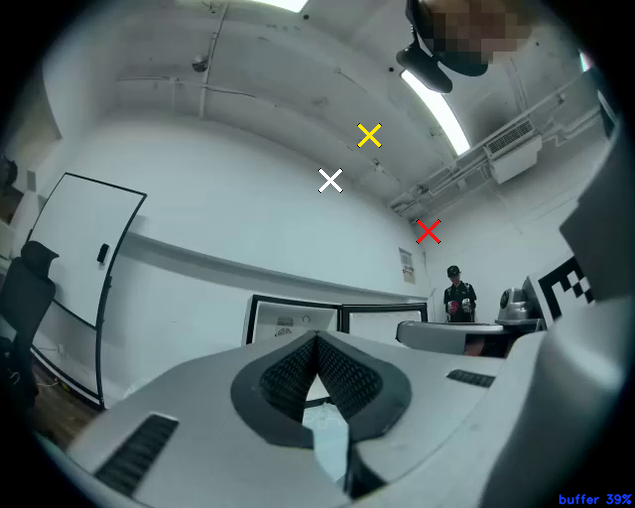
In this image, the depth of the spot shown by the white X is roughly 1.81 metres.
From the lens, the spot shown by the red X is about 2.47 metres away.
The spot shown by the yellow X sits 1.56 metres from the camera.
